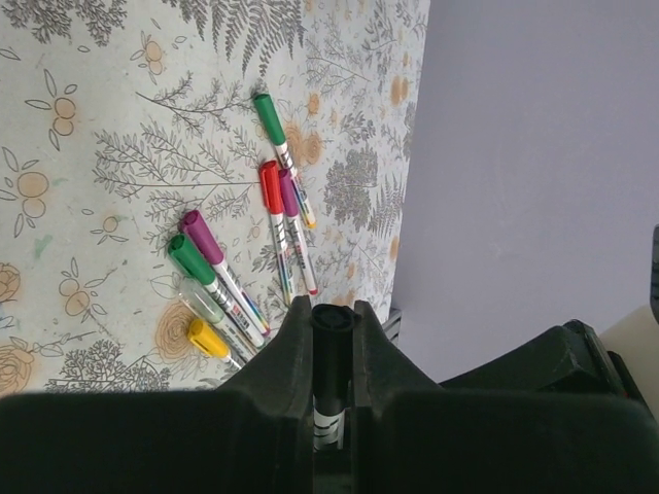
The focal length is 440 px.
The point at (288, 336) or the point at (370, 92): which one is farther away from the camera? Answer: The point at (370, 92).
State how much farther from the camera the point at (536, 312) is than the point at (403, 356). A rough figure will do. Spell it out. Answer: Sixty-one centimetres.
Tell me the distance from the viewpoint to the point at (288, 193). A rough figure will do. Spell it out. Answer: Thirty-seven centimetres.
Which is farther out, the point at (303, 126) or the point at (547, 139)? Answer: The point at (547, 139).
distance the point at (403, 356) and the point at (303, 126)
A rough figure will do. Spell it out. Answer: Thirty-two centimetres.
